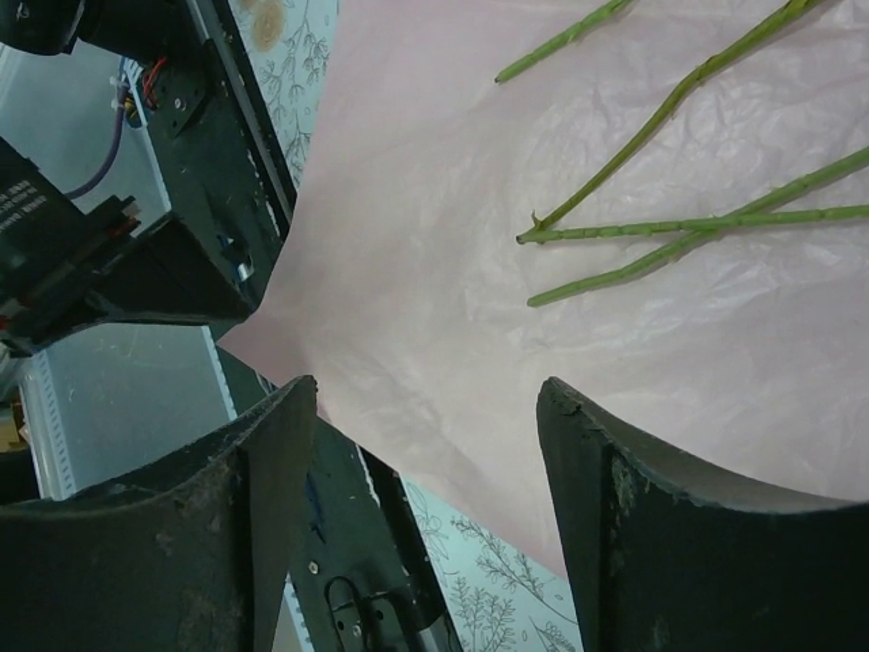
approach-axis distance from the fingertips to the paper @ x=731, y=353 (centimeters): 5.1
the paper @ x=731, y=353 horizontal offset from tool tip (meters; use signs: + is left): -0.130
